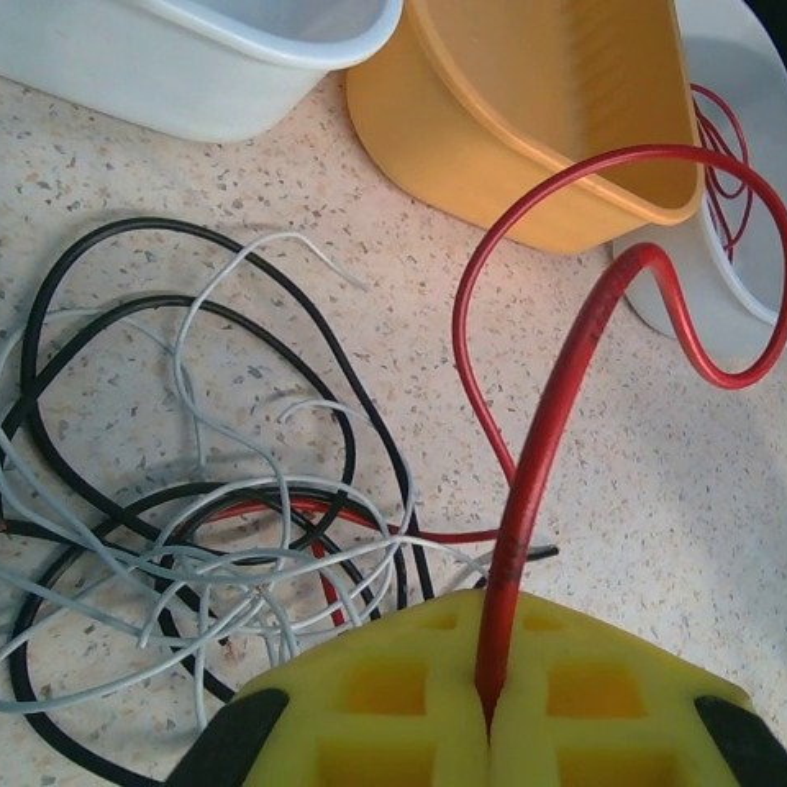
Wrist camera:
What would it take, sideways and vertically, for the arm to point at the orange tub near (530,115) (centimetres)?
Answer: right by 1.9cm, then up by 5.1cm
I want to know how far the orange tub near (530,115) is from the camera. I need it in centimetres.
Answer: 32.8cm
